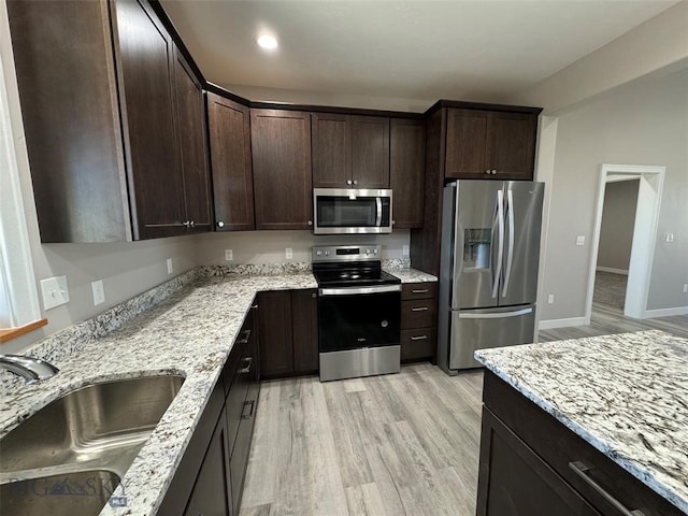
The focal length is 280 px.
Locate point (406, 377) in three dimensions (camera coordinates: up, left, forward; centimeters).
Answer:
(-108, -57, 256)

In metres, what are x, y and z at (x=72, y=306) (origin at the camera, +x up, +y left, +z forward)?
(-0.20, 1.12, 1.17)

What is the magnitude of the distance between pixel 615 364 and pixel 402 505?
3.86 ft

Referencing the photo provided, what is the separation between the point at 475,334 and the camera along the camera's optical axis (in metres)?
2.59

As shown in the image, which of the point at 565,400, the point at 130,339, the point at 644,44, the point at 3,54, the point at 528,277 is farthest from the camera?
the point at 528,277

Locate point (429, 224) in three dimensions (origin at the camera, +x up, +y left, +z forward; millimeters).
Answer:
(325, -821, 2723)

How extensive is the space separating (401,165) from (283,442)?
8.12 ft

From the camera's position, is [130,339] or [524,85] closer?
[130,339]

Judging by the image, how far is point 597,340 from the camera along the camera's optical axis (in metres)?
1.16

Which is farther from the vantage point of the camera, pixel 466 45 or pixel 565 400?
pixel 466 45

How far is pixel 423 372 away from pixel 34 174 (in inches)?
111

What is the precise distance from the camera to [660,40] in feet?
5.80

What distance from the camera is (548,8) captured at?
168 centimetres

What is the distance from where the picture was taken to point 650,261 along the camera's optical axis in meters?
3.90

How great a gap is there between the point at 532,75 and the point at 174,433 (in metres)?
3.42

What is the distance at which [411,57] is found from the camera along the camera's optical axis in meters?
2.20

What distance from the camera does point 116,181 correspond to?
3.34ft

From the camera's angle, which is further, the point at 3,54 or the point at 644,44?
the point at 644,44

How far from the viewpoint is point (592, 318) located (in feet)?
13.0

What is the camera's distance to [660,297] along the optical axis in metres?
4.06

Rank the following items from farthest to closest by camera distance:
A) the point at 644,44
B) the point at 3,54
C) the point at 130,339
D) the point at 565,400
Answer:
the point at 644,44
the point at 130,339
the point at 3,54
the point at 565,400

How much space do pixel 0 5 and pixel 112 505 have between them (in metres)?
1.50

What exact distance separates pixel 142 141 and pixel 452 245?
7.31ft
